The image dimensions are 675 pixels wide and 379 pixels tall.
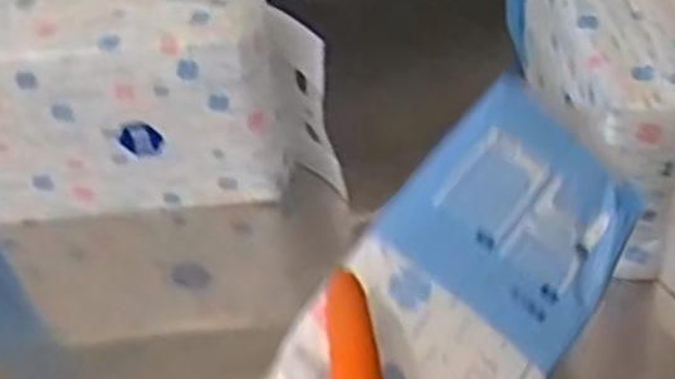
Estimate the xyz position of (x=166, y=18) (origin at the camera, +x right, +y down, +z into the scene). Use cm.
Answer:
(-11.8, -12.0, 69.5)

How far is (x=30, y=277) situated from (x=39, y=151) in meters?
0.151

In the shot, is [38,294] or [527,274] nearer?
[527,274]

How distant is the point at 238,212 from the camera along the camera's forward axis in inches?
31.48

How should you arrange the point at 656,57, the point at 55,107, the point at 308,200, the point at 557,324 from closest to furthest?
1. the point at 557,324
2. the point at 656,57
3. the point at 55,107
4. the point at 308,200

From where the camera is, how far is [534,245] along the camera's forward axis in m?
0.402

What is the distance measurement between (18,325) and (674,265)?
571 mm

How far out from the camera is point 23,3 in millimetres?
741

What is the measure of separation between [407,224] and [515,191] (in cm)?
5.0

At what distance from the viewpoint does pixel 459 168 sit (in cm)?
40.8

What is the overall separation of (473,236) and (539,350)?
2.11 inches

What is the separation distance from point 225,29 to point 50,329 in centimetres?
36.5

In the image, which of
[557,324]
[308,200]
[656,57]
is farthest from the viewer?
[308,200]

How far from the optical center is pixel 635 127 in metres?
0.592

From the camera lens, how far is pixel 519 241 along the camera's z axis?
0.401 m

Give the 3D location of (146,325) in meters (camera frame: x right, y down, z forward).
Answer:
(-0.171, 0.123, 0.900)

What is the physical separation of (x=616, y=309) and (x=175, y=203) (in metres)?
0.353

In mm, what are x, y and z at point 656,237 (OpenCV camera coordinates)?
(221, 34, 664)

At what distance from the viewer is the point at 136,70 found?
691mm

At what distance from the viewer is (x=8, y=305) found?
87.9 centimetres

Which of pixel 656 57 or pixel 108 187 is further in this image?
pixel 108 187

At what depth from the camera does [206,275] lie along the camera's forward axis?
0.858 meters

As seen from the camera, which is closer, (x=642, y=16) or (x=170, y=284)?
(x=642, y=16)
